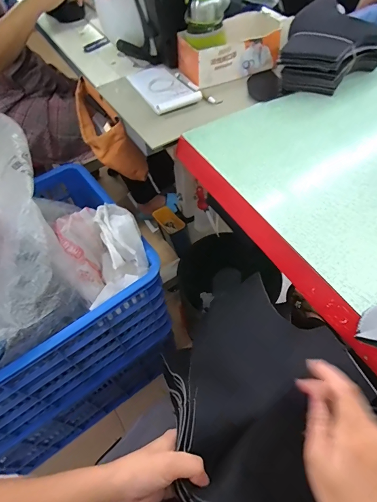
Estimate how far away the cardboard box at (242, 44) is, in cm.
65.6
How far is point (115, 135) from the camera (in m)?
0.681
